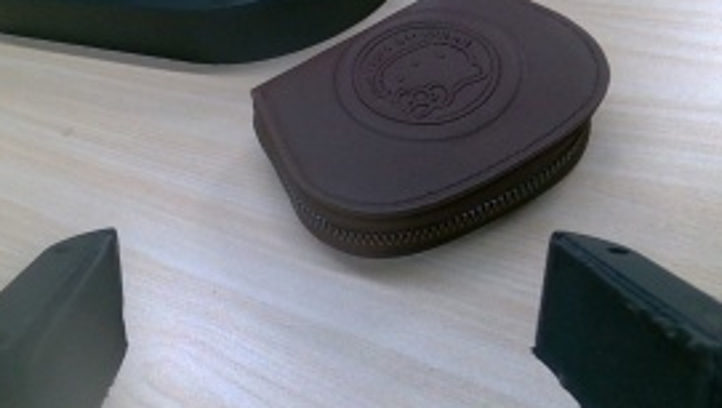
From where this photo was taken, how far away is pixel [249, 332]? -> 17.6 centimeters
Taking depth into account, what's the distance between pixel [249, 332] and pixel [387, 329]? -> 4.2 centimeters
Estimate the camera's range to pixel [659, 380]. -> 7.6 centimeters
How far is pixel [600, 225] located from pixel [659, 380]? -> 11.7 centimeters
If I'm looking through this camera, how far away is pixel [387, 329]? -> 17.2 centimeters
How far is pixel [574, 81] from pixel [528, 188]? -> 3.6 centimeters
